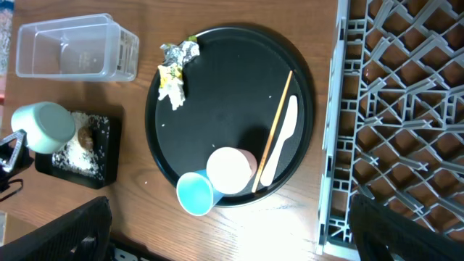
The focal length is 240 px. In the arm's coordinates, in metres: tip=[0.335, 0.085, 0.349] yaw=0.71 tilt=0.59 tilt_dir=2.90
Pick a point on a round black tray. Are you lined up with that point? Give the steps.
Round black tray: at (235, 75)
Spot straight below the gripper: (302, 156)
Offset right in the image ≈ -0.128 m
Offset up in the image ≈ 0.160 m
Image right, in the arm's axes = (cos(yaw), sin(yaw)) = (cos(0.71), sin(0.71)) = (0.758, 0.652)
Image up, in the arm's axes = (-sin(yaw), cos(yaw)) = (-0.652, 0.758)
Move = offset right × image right + offset up × image up = -0.128 × (0.758, 0.652) + 0.160 × (-0.652, 0.758) = (-0.201, 0.038) m
New position = tip + move = (0.335, 0.085) + (-0.201, 0.038) = (0.134, 0.123) m
Length of the move = √((-0.201)² + 0.038²) = 0.205 m
Lined up (within 0.02 m)? 0.205 ≥ 0.02, so no
